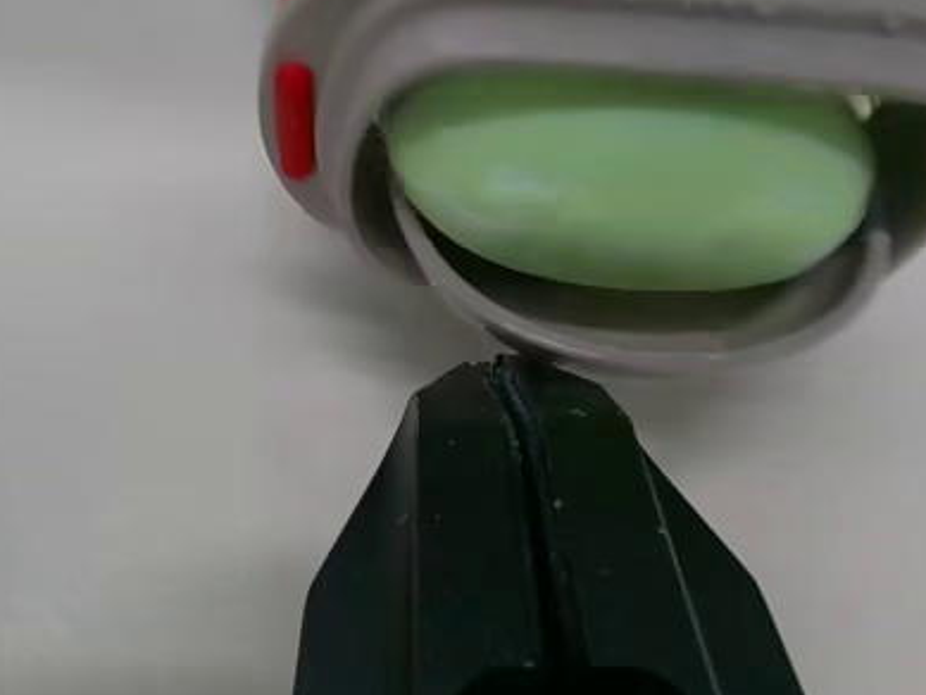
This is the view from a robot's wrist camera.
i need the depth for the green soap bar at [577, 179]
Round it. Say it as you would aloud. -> Eight centimetres
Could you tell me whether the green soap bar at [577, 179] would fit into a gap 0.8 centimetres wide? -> No
